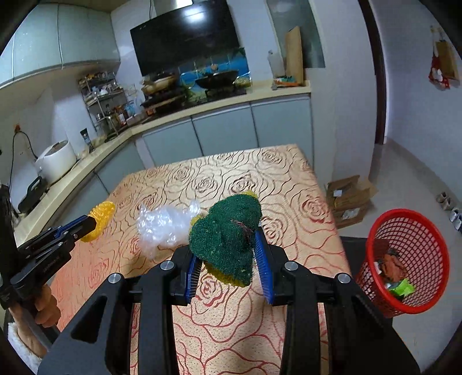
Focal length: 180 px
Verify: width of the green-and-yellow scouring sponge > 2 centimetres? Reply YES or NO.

YES.

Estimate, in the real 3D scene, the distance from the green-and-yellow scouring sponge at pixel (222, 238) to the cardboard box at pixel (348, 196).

104.0 centimetres.

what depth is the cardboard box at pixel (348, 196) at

86.3 centimetres.

